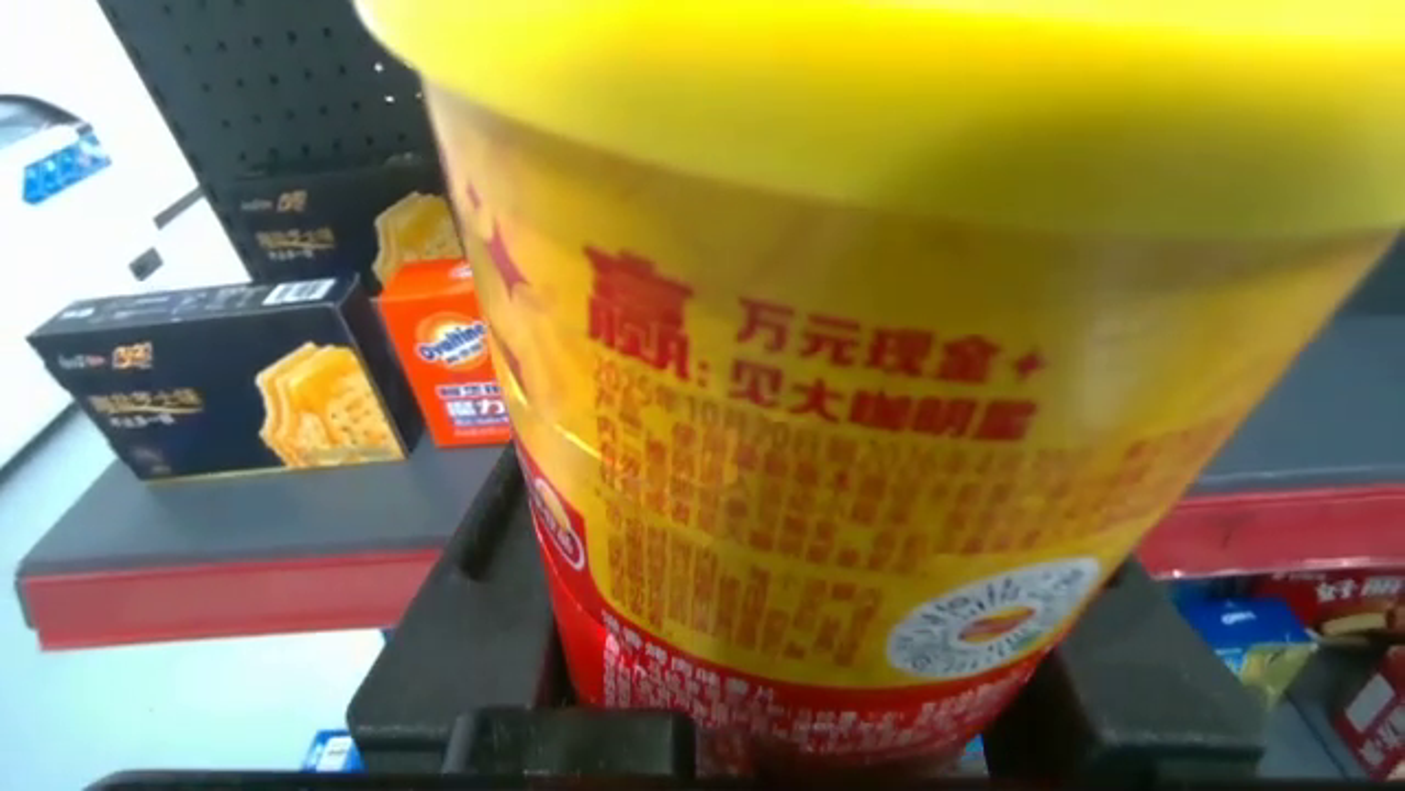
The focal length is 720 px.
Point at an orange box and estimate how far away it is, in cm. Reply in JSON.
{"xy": [431, 315], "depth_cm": 35.6}
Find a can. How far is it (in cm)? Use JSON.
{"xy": [918, 253], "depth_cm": 3.7}
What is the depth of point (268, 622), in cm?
37.1
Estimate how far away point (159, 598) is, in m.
0.359
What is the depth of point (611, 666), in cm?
7.5
